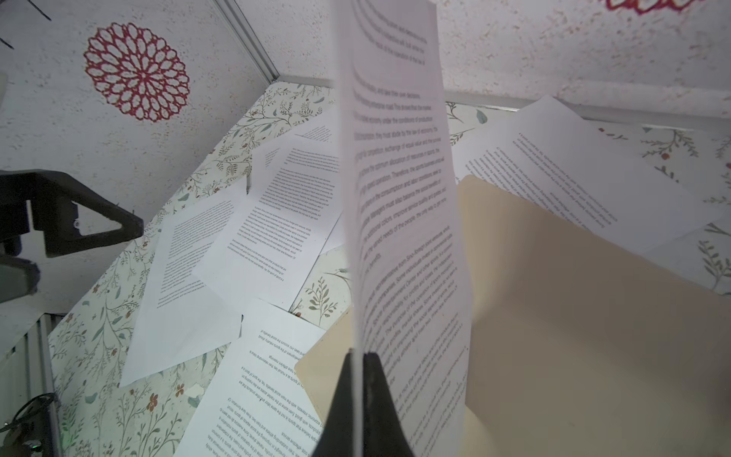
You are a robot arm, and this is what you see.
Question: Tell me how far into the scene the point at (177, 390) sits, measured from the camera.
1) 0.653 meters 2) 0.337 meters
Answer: 2

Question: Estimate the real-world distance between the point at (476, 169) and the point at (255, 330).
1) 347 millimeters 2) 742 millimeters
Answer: 1

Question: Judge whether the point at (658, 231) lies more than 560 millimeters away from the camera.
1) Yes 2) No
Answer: 2

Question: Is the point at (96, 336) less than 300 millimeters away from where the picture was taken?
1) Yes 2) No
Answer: 2

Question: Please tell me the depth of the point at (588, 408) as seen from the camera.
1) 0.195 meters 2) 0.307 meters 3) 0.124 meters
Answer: 1

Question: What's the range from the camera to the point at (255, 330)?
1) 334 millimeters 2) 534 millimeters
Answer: 1

